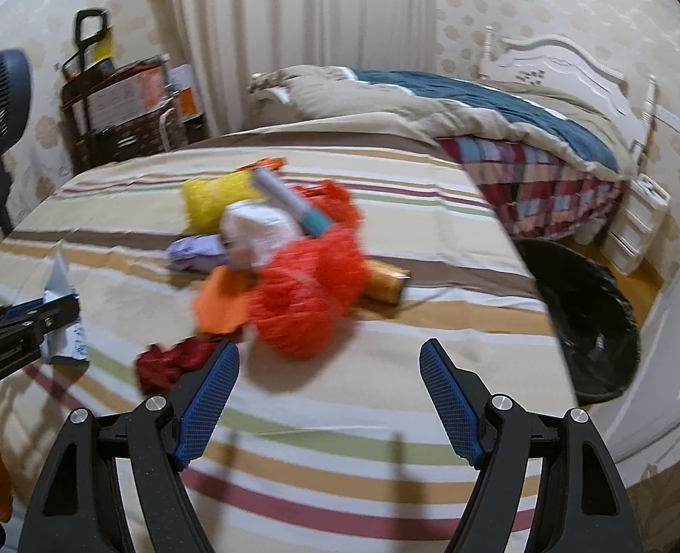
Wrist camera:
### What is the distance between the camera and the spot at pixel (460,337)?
17.4 cm

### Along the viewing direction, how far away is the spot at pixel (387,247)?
23.9 cm

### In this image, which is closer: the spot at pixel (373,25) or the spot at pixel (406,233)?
The spot at pixel (406,233)

